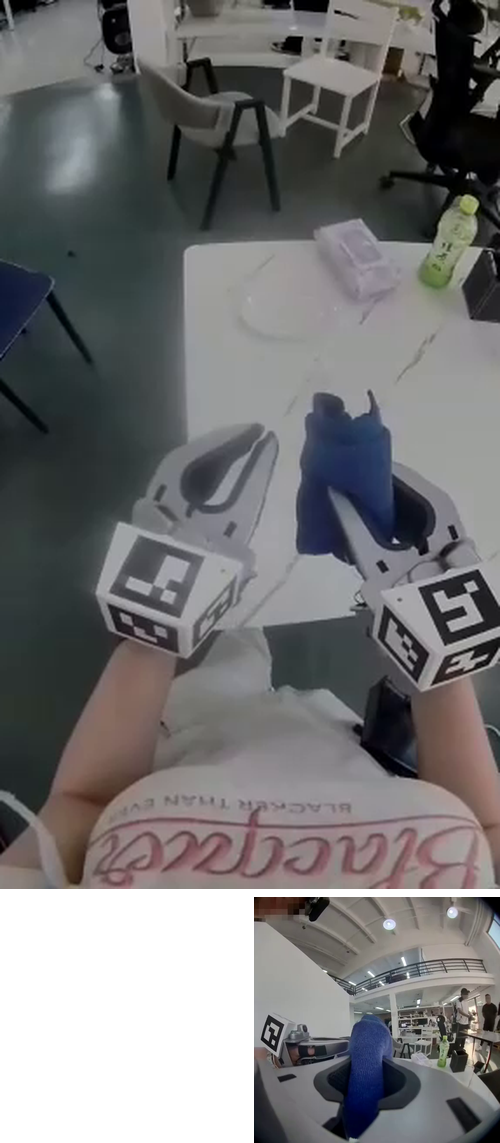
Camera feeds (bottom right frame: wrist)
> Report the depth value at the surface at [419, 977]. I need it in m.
2.560 m
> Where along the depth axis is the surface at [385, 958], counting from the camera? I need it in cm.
444.2 cm
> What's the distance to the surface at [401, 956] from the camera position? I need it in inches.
165.4 in
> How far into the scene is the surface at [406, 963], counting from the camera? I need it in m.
4.724 m
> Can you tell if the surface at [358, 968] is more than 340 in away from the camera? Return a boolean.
false
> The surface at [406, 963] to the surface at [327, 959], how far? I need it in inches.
243.1 in
